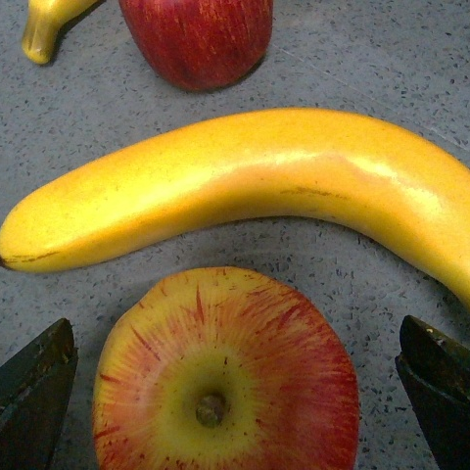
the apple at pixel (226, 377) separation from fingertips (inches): 0.7
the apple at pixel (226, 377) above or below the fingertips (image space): below
